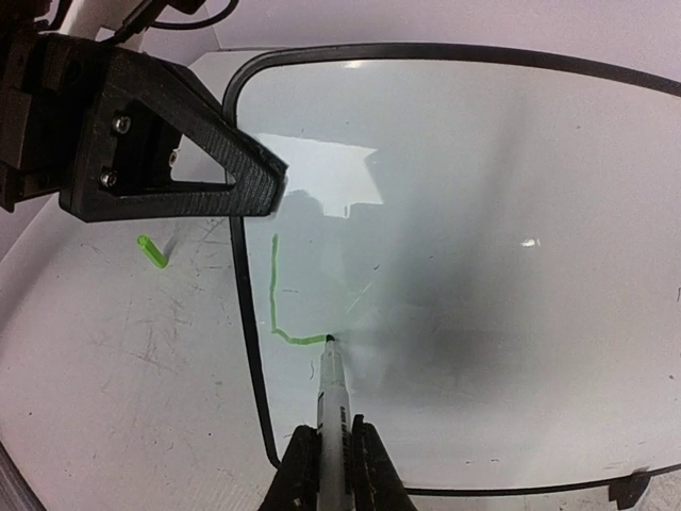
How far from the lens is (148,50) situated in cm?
55.7

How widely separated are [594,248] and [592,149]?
3.6cm

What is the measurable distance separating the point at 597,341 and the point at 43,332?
47.0 centimetres

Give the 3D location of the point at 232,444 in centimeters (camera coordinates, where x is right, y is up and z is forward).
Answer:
(-7.1, -13.1, 22.9)

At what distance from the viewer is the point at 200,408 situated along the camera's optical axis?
247 mm

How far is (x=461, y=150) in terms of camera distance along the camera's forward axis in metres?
0.109

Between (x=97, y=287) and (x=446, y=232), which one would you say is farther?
(x=97, y=287)

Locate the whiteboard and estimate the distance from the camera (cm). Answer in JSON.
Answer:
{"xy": [479, 213], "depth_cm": 11.5}

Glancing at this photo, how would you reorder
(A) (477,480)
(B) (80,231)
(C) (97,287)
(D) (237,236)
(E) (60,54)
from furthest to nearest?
(B) (80,231) → (C) (97,287) → (A) (477,480) → (D) (237,236) → (E) (60,54)

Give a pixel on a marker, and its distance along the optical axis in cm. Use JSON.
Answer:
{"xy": [331, 389], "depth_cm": 10.8}

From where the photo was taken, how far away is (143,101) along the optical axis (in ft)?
0.350

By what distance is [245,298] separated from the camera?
145 mm

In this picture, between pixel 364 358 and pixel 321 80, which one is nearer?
pixel 321 80

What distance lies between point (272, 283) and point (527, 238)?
0.312 ft

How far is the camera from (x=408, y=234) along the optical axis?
12.3cm

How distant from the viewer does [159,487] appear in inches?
8.40

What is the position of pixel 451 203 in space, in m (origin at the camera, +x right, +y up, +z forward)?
(0.039, 0.018, 0.116)

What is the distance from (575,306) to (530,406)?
0.052 metres

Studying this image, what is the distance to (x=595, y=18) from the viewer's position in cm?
33.4
